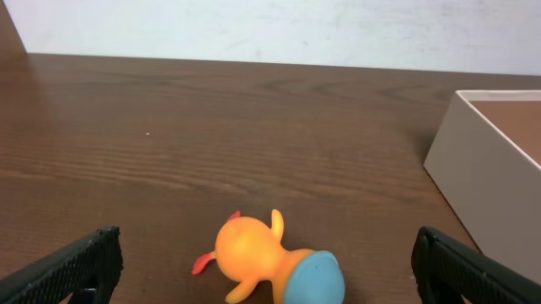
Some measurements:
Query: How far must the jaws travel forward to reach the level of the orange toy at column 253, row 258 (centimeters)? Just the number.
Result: 8.8
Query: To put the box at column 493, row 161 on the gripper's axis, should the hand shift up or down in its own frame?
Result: down
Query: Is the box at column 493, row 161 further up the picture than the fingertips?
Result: yes
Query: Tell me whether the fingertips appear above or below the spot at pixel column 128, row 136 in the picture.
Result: below
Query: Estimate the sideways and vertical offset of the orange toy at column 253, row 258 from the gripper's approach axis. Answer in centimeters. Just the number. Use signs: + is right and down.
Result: [-0.7, 10.4]
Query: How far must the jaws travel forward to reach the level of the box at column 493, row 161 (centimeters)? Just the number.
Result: 14.8
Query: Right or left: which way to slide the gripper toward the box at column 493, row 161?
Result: right
